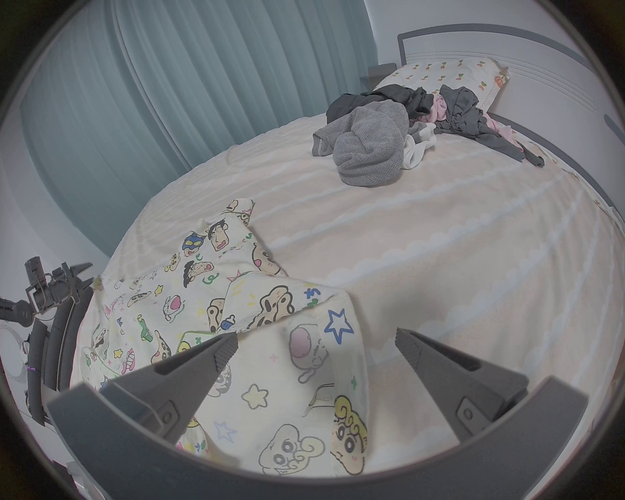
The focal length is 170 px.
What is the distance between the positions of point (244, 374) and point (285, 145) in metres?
0.601

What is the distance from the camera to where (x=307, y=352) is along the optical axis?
0.127m

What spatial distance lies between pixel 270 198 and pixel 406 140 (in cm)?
26.6

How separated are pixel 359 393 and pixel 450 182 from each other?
0.293 m

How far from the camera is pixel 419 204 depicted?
191mm

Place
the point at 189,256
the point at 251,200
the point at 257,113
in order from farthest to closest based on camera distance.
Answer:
the point at 257,113 > the point at 251,200 > the point at 189,256

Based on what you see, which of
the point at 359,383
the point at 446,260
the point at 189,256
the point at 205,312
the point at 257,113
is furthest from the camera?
the point at 257,113

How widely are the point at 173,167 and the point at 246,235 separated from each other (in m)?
1.433

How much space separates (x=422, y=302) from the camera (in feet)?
0.412

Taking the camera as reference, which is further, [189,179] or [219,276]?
[189,179]

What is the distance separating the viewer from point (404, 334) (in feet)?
0.272

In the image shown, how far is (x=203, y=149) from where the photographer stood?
3.356ft

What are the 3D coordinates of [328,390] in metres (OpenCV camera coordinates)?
(0.013, 0.107, 0.106)

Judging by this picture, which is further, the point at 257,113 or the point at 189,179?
the point at 257,113

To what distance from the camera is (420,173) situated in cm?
23.1

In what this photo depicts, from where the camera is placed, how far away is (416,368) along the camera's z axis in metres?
0.068

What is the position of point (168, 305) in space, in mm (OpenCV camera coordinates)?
(-222, 85, 204)

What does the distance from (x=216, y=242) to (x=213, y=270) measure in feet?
0.149

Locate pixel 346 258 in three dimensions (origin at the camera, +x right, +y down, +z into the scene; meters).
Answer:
(0.036, 0.009, 0.174)

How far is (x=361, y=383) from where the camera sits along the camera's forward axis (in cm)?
9.9

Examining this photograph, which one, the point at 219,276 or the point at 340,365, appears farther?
the point at 219,276

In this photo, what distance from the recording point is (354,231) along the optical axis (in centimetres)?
19.2

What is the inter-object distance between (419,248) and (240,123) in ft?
4.546
